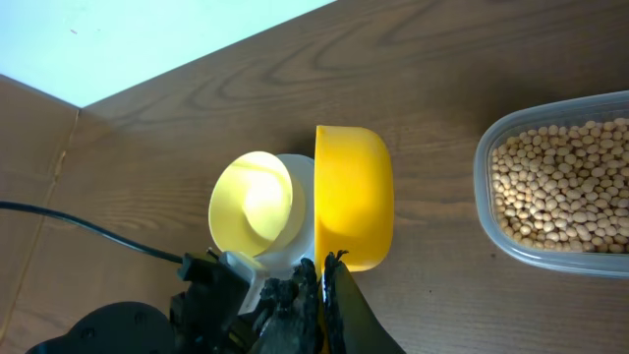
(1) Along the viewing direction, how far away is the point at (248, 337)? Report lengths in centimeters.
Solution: About 26.7 cm.
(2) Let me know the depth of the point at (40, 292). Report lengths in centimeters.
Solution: About 70.8 cm.
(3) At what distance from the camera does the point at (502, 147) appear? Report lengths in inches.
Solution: About 10.1 in.
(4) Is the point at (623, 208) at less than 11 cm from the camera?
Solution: No.
